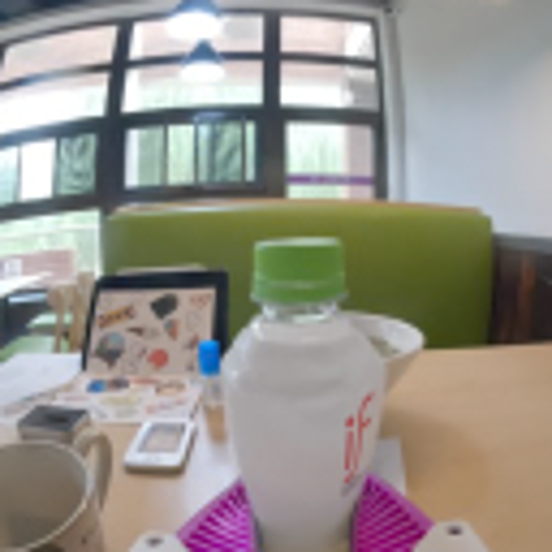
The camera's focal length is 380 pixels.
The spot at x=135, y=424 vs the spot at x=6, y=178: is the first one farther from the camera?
Nope
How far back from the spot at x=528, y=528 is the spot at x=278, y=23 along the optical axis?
The gap is 293 centimetres.
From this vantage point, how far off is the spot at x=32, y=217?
Roughly 289 centimetres.
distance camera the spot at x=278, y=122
Around 332 centimetres.
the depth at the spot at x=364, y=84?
Maybe 334 centimetres.
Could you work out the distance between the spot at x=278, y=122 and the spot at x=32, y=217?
Around 241 centimetres.
